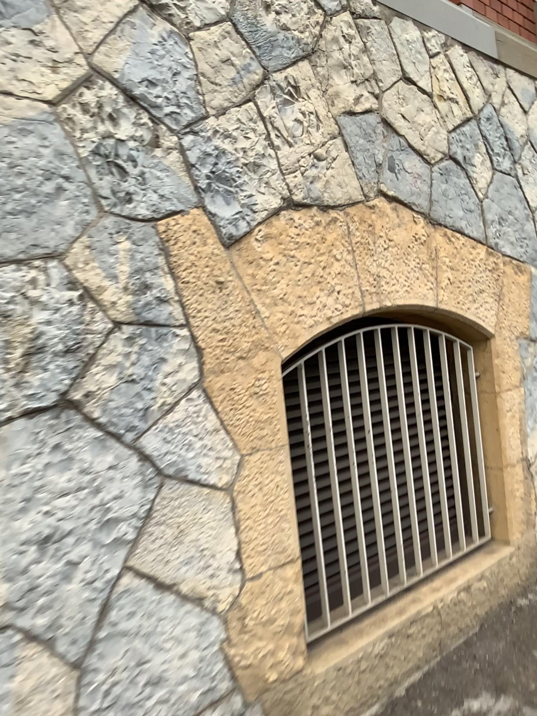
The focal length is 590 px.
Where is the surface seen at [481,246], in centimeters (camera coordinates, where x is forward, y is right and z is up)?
(270, 97, 47)

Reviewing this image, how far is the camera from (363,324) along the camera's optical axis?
2316mm

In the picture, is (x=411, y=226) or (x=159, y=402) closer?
(x=159, y=402)

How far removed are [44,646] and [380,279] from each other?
5.16 feet

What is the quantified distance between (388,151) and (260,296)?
936mm

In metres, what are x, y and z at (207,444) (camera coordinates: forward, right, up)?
(1.64, -0.17, -0.26)

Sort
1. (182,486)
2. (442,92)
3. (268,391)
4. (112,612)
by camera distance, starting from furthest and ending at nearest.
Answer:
1. (442,92)
2. (268,391)
3. (182,486)
4. (112,612)

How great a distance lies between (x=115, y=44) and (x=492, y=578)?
2498 mm

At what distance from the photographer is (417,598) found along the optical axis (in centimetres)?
233

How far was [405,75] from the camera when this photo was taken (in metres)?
2.40

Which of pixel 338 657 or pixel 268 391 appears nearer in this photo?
pixel 268 391

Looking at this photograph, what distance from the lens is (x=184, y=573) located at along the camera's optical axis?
1.57 m

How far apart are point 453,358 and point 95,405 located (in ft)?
5.52

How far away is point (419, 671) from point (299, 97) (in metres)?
2.09

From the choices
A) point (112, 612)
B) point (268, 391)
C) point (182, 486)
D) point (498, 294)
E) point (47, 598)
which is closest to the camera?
point (47, 598)

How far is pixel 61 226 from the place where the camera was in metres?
1.40

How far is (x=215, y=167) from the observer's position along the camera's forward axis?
1.73 meters

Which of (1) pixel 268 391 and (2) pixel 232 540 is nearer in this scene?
(2) pixel 232 540

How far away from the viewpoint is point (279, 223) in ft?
6.22

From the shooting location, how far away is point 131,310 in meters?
1.52

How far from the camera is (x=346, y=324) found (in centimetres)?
223

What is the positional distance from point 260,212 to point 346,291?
439 mm

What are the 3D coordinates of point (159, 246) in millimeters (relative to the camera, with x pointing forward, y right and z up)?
(1583, -287, 277)
